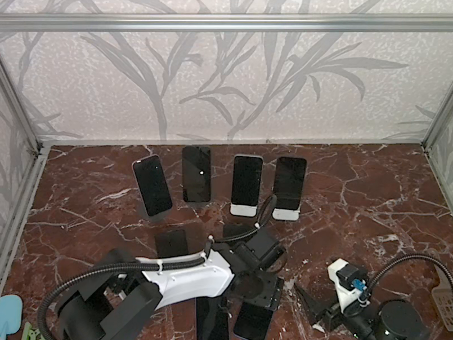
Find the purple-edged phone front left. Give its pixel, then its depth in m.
(213, 335), 0.872 m
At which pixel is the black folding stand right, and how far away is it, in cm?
(246, 230), 75.9 cm
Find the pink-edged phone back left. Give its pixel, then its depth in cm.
(155, 193), 102.1 cm
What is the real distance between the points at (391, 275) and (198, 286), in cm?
57.8
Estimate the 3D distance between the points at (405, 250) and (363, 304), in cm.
39.7
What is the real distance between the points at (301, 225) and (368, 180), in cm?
26.3
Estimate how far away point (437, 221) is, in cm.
107.6
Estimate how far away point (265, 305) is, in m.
0.822
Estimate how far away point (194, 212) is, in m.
1.091
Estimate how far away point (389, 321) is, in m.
0.629
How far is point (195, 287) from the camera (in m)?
0.604
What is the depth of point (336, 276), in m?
0.694
